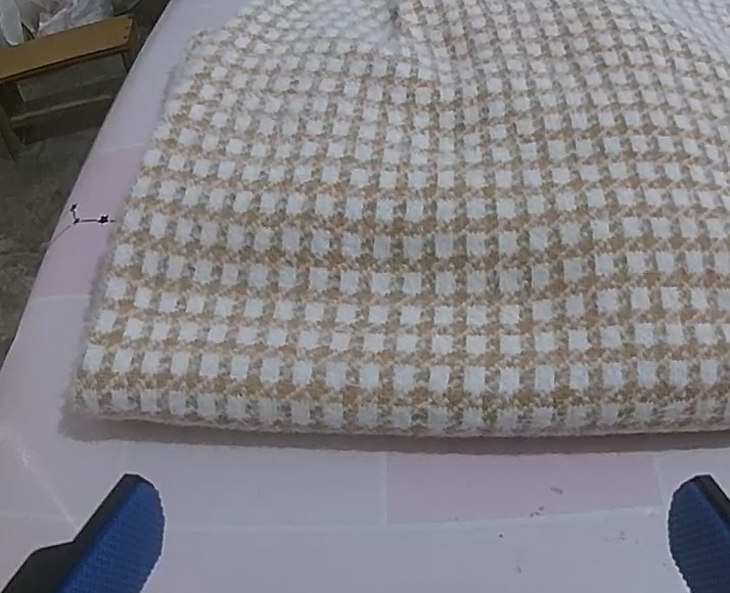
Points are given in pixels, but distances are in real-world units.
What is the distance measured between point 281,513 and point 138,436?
61mm

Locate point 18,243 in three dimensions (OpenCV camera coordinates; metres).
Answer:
(-0.544, -0.085, 0.884)

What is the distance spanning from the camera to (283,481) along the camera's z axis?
0.670ft

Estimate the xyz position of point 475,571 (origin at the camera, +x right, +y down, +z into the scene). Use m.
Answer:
(0.034, 0.086, 0.183)

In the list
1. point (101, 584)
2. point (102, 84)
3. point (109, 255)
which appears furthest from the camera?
point (102, 84)

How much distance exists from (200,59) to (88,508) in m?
0.228

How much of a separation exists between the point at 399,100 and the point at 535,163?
0.069 meters

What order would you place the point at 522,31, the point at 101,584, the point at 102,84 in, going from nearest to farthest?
1. the point at 101,584
2. the point at 522,31
3. the point at 102,84

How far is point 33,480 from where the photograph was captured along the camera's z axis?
0.207m

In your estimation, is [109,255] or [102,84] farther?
[102,84]

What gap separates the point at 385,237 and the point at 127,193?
0.133m

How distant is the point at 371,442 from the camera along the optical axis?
0.211m

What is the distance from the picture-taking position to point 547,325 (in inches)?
8.33

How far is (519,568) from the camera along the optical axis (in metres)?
0.182

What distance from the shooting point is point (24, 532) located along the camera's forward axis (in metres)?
0.195

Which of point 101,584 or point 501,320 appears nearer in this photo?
point 101,584

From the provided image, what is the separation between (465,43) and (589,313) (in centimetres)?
16.2

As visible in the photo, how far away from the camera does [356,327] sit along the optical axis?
21.6 cm

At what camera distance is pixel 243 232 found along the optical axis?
24.0cm

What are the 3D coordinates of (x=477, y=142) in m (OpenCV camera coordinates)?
(0.047, -0.065, 0.259)

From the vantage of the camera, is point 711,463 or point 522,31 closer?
point 711,463

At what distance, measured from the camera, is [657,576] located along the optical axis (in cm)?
17.5
